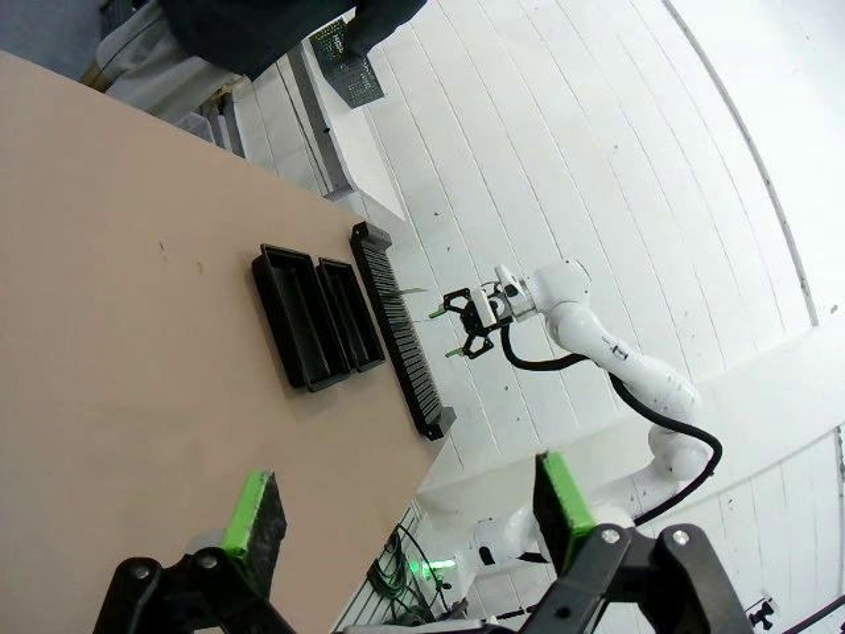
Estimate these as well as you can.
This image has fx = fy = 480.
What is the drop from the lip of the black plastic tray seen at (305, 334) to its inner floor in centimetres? Approx. 2.6 centimetres.
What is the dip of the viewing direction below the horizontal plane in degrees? Approx. 11 degrees.
